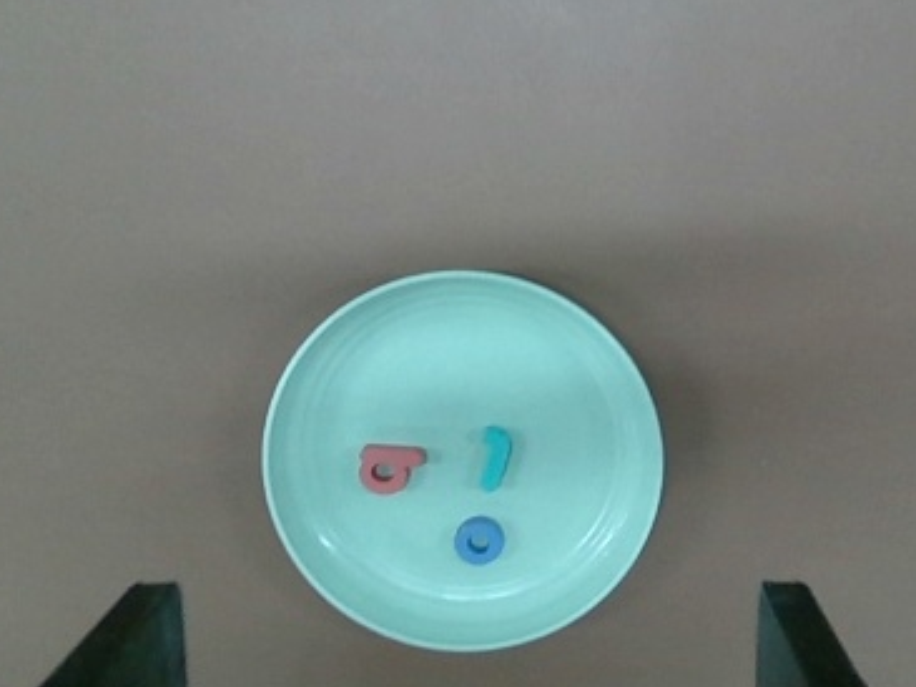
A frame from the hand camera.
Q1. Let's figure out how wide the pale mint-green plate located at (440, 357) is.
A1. Around 196 mm across.

